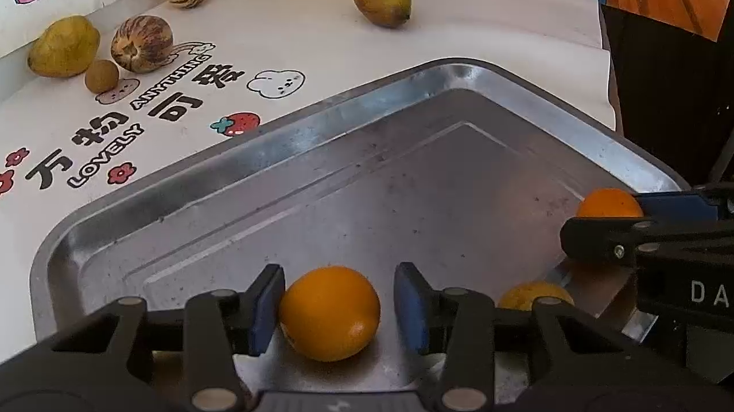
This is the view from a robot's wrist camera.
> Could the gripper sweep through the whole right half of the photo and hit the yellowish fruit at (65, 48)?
no
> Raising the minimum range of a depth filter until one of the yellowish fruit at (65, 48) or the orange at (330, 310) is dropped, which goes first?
the orange
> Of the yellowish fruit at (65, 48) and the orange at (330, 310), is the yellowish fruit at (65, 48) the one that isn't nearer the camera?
yes
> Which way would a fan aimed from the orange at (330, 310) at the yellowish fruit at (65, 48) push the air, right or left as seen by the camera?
left
